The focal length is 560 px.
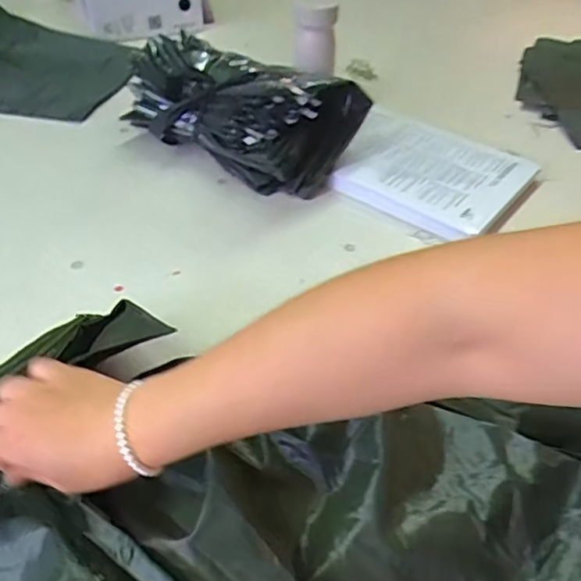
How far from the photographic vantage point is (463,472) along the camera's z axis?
414 mm

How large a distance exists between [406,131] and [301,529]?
0.62 meters

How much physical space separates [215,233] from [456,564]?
450mm

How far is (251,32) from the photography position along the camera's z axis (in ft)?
4.07

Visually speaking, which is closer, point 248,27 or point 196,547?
point 196,547

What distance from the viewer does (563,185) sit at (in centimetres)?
83.0

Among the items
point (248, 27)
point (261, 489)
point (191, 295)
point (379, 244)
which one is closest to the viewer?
point (261, 489)

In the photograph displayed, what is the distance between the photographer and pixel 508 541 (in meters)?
0.40

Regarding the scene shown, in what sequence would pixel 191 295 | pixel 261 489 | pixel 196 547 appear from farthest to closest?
pixel 191 295
pixel 261 489
pixel 196 547

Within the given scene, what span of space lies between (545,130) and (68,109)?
0.80m

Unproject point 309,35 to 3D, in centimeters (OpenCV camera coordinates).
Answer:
(3.0, -40.0, 87.5)

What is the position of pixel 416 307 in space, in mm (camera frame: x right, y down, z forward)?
(57, 8, 250)

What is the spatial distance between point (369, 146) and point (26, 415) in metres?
0.64

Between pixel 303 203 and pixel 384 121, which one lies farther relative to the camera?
pixel 384 121

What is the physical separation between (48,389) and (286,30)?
96.5 centimetres

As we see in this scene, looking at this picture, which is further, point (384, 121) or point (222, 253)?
point (384, 121)

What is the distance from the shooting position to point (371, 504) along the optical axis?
0.38 meters

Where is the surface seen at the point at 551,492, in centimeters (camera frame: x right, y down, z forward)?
(19.1, 14.8, 40.8)

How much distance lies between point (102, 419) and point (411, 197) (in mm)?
502

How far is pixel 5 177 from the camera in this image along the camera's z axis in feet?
2.61

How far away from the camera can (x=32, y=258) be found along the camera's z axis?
2.185 ft

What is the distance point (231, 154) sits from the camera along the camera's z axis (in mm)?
749

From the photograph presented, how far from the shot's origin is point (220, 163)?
30.28 inches
